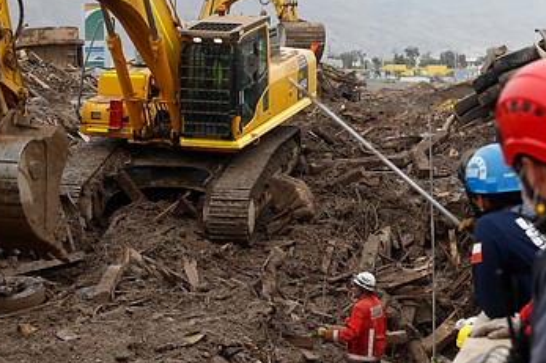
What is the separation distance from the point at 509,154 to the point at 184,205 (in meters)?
11.3

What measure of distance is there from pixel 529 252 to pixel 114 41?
9.05 meters

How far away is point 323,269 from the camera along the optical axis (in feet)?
41.6

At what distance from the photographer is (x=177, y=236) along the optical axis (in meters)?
12.9

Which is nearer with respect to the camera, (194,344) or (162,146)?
(194,344)

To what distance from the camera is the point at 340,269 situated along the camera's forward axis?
12900 mm

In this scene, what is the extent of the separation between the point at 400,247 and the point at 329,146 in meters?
4.96

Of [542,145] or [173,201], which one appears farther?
[173,201]

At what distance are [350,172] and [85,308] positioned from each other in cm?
588

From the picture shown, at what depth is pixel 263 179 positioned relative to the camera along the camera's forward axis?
1387cm

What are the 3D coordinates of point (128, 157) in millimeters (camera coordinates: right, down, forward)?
(-1939, -315, 14242)

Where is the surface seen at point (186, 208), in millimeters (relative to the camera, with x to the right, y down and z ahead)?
(-1121, 348, 13742)

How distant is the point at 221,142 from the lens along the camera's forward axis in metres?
13.5

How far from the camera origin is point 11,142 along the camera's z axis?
10377 millimetres

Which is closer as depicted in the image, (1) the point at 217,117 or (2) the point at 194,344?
(2) the point at 194,344

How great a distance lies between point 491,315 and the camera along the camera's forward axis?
4641mm

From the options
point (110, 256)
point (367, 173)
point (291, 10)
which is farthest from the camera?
point (291, 10)

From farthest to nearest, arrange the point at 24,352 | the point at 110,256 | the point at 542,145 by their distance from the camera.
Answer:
1. the point at 110,256
2. the point at 24,352
3. the point at 542,145

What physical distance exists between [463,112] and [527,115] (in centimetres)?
1470

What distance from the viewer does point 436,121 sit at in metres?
19.8

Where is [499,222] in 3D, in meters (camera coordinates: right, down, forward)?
(0.98, 0.18, 4.53)

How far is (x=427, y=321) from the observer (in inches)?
472

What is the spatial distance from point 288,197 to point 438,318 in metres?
3.08
